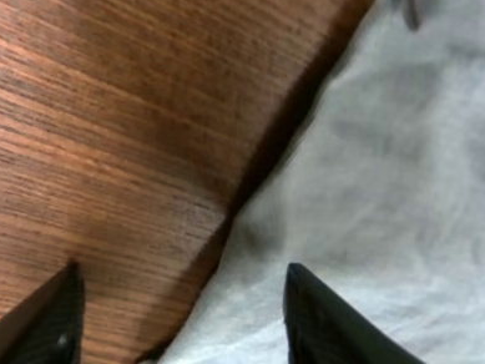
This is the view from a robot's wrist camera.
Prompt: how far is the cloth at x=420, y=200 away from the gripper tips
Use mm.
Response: 63

